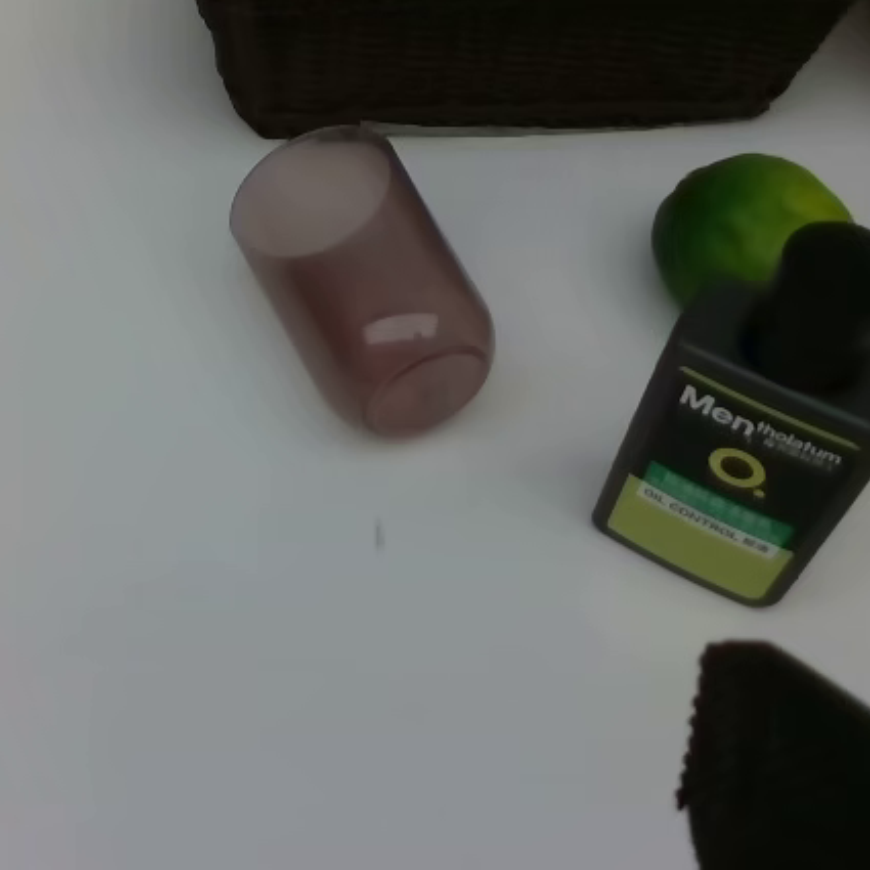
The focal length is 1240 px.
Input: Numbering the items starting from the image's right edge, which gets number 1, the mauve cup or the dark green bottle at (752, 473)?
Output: the dark green bottle
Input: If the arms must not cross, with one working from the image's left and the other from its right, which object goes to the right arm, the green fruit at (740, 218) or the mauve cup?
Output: the green fruit
